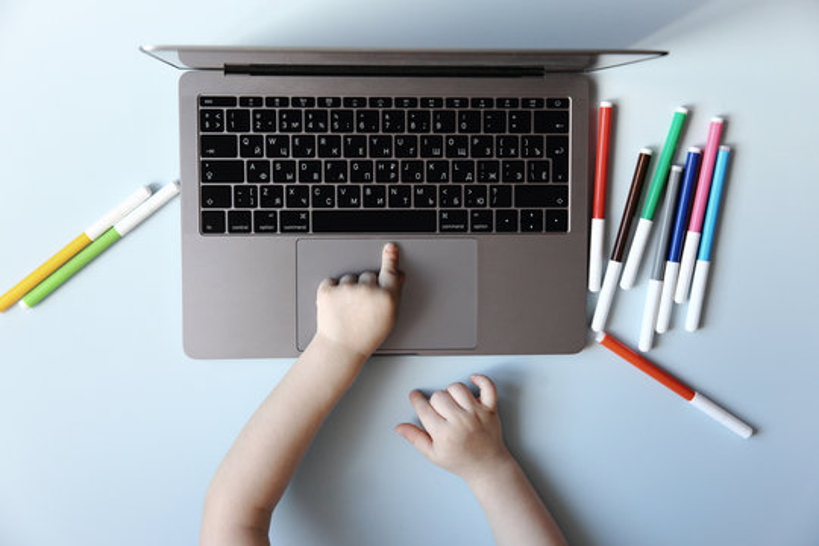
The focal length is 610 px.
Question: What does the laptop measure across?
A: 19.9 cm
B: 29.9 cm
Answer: B

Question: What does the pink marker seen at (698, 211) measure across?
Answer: 1.0 cm

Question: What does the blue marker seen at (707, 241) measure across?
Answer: 1.0 cm

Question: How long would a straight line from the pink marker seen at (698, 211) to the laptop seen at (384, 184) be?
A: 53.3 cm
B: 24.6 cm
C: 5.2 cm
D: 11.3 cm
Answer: B

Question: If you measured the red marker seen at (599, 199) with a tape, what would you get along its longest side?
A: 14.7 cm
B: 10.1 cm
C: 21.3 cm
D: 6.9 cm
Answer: A

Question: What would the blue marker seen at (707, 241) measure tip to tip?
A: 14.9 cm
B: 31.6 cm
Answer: A

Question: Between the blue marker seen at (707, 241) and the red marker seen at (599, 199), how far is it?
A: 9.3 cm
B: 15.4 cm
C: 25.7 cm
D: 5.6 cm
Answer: A

